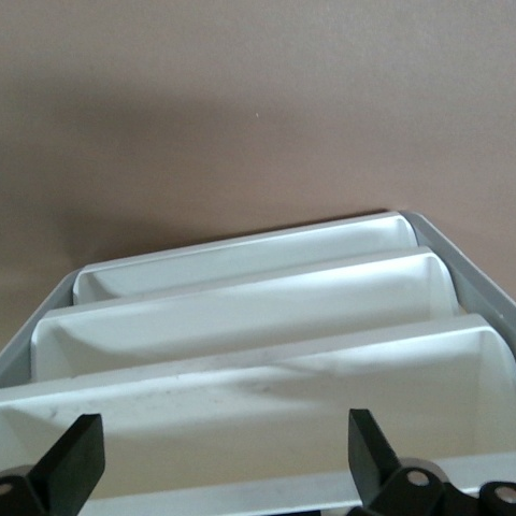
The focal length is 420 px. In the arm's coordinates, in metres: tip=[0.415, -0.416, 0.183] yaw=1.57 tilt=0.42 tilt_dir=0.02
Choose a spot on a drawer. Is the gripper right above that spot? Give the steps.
Drawer: pixel (252, 404)
Where the gripper would land: (231, 361)
Error right in the image ≈ 0.009 m
Error up in the image ≈ -0.024 m
Image right, in the arm's axes = (cos(yaw), sin(yaw)) = (cos(1.57), sin(1.57)) = (0.001, 1.000)
Image up, in the arm's axes = (-sin(yaw), cos(yaw)) = (-1.000, 0.001)
Move = error right × image right + error up × image up = 0.009 × (0.001, 1.000) + (-0.024) × (-1.000, 0.001) = (0.024, 0.009) m
New position = tip + move = (0.415, -0.416) + (0.024, 0.009) = (0.439, -0.407) m
Distance to move = √(0.024² + 0.009²) = 0.026 m
Lined up (within 0.02 m)? 0.026 ≥ 0.02, so no
